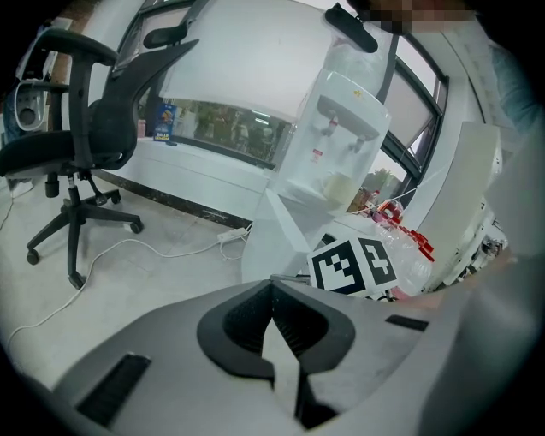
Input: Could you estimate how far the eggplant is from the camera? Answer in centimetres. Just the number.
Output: not visible
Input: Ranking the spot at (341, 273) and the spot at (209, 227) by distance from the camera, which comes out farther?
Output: spot at (209, 227)
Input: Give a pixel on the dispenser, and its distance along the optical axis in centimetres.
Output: (340, 143), 37.8 cm
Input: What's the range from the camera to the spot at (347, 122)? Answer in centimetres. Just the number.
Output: 33.2
